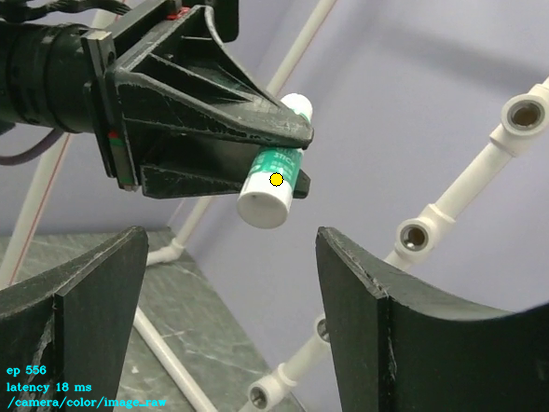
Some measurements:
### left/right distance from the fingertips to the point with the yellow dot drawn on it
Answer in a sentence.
Lining my fingers up with the point with the yellow dot drawn on it takes a sideways move of 0.017 m to the right.

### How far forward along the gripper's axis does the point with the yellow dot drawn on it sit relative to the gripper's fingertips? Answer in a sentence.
Depth-wise, along the approach, the point with the yellow dot drawn on it lies in front of the fingers by 0.018 m.

